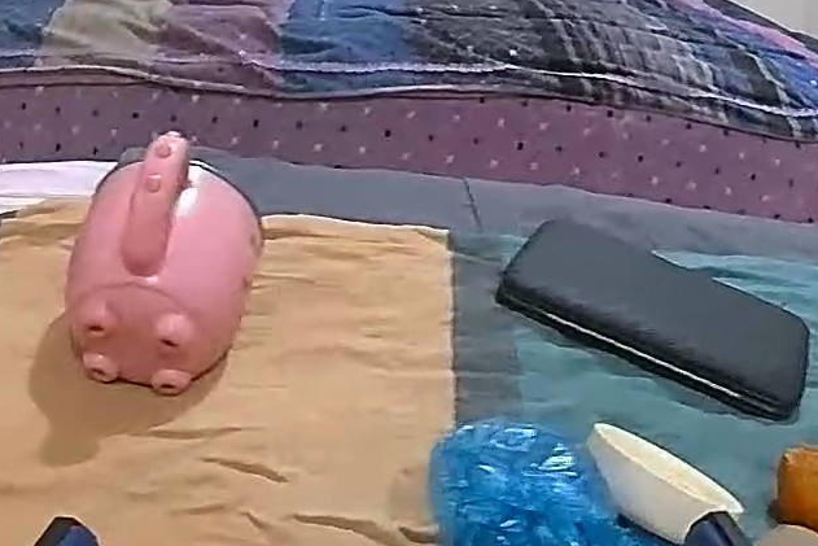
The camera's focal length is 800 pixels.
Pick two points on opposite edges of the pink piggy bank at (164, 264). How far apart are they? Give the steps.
Real size ≈ 7.0 cm
Opposite edges: (76, 240), (248, 288)
Size in pixels = √((248 - 76)² + (288 - 240)²) = 179 px
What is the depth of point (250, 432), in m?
0.29
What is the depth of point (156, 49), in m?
0.90
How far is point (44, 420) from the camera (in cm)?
28.1
